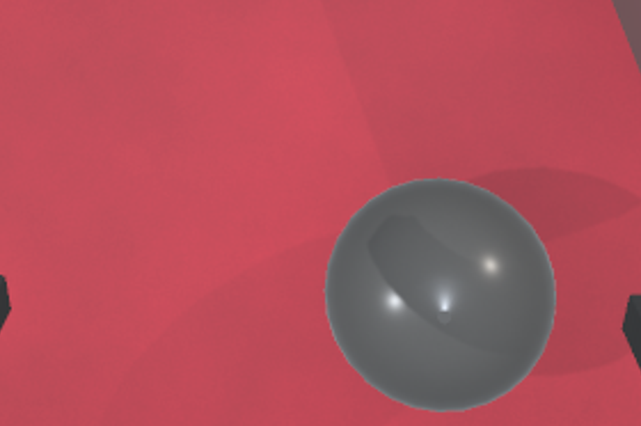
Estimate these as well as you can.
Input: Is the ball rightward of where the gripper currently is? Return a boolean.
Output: true
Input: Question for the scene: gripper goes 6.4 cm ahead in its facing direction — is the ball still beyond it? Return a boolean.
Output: false
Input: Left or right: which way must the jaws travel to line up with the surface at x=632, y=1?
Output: right
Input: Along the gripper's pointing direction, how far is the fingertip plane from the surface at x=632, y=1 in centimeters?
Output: 8.5 cm
